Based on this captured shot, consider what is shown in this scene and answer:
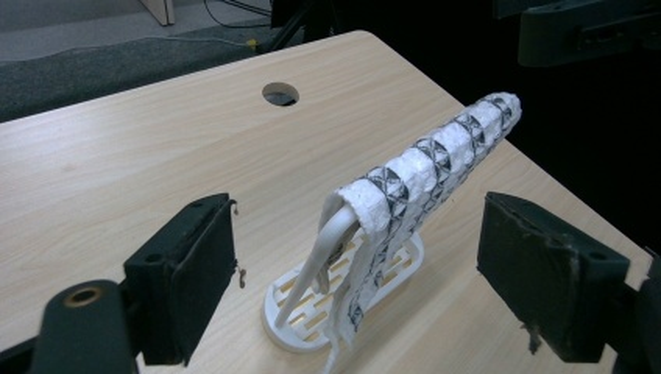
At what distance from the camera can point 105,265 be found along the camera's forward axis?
277 millimetres

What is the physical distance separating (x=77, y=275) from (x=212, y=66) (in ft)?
4.23

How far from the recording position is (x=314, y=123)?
432 millimetres

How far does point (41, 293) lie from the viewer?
255mm

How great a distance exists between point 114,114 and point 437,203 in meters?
0.36

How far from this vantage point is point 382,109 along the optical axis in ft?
1.57

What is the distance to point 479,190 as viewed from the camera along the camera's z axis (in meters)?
0.43

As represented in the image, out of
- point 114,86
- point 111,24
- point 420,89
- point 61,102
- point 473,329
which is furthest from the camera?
point 111,24

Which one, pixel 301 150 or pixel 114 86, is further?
pixel 114 86

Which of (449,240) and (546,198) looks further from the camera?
(546,198)

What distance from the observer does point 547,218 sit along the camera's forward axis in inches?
3.15

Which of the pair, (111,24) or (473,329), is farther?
(111,24)

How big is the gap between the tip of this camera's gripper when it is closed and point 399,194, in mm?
31

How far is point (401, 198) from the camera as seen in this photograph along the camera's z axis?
13.9 cm

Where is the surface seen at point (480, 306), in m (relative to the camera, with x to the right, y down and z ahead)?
(0.151, 0.119, 0.338)

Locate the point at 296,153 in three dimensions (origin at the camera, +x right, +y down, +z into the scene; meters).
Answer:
(-0.039, -0.040, 0.396)

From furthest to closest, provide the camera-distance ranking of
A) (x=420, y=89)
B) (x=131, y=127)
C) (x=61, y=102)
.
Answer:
(x=61, y=102) > (x=420, y=89) > (x=131, y=127)

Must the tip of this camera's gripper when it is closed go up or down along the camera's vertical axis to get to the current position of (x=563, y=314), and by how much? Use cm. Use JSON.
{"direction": "down", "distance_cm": 1.8}

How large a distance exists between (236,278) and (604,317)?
0.27 meters

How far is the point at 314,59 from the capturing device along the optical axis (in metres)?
0.52

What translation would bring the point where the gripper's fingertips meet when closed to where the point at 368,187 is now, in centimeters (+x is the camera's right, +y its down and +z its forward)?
(0.5, -0.7, 1.8)

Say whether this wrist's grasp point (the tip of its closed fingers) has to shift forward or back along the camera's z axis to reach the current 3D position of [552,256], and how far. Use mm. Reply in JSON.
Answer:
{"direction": "back", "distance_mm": 44}

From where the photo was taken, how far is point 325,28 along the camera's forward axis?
4.592ft

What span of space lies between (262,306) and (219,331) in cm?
3.9

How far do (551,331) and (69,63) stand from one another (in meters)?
1.59

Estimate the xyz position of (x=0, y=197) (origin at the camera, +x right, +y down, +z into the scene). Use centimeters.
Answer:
(-28.4, 0.8, 29.0)
